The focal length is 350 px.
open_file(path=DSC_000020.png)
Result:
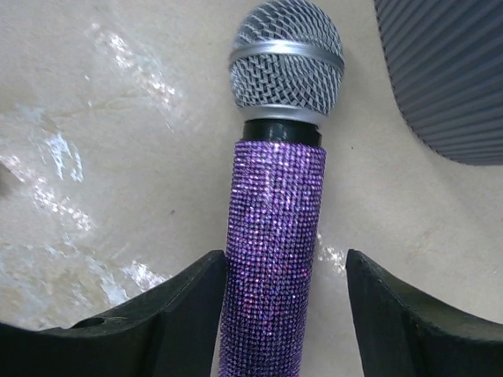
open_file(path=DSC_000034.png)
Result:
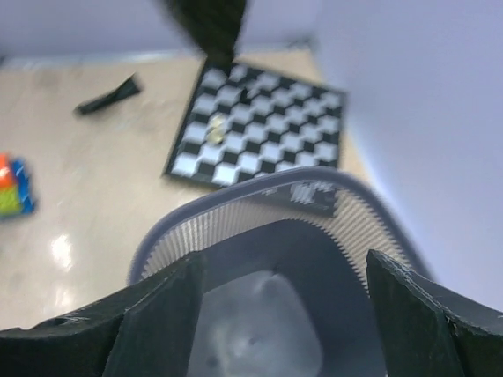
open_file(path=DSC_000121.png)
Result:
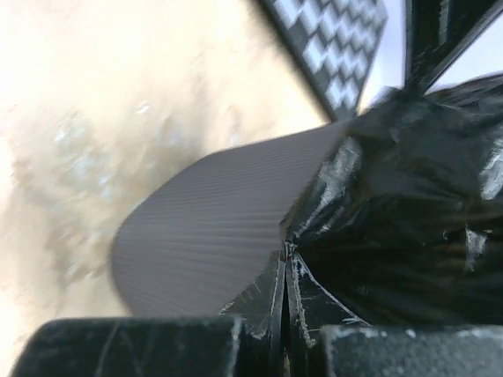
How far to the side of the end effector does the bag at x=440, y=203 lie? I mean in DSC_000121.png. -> Right by 65 millimetres
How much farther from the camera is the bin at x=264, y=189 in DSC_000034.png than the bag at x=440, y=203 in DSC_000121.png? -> 180 millimetres
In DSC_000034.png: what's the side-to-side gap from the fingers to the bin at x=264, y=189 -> Left by 22 millimetres
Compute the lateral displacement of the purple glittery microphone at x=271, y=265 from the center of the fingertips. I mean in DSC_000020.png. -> Left by 5 millimetres
